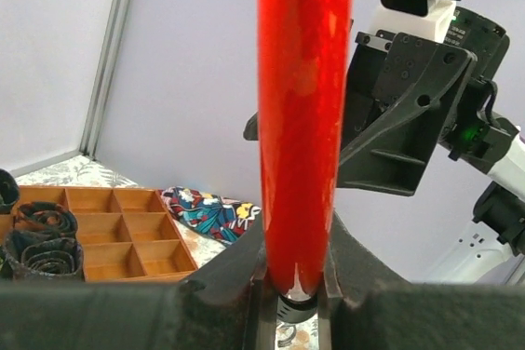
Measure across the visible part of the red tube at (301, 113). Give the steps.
Real size ~ 1.3 cm
Opposite edges: (259, 112), (342, 114)
Apparent size = sqrt((342 - 259)**2 + (114 - 112)**2) = 83 px
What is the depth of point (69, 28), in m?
0.799
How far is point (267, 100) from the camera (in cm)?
6.0
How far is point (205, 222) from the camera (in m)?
0.861
